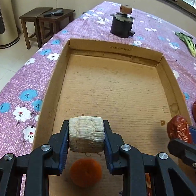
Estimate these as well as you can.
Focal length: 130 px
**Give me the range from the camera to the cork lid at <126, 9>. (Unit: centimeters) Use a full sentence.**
From where the picture was taken, the cork lid at <126, 9> is about 26.7 centimeters away.

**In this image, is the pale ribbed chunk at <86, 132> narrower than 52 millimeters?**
Yes

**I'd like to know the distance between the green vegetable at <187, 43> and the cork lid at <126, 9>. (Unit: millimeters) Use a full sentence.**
The green vegetable at <187, 43> and the cork lid at <126, 9> sit about 325 millimeters from each other.

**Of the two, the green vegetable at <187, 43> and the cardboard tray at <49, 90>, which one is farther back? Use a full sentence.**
Of the green vegetable at <187, 43> and the cardboard tray at <49, 90>, the one sitting further away is the green vegetable.

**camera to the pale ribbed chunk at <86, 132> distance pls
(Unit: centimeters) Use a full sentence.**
The range from the camera to the pale ribbed chunk at <86, 132> is 9.7 centimeters.

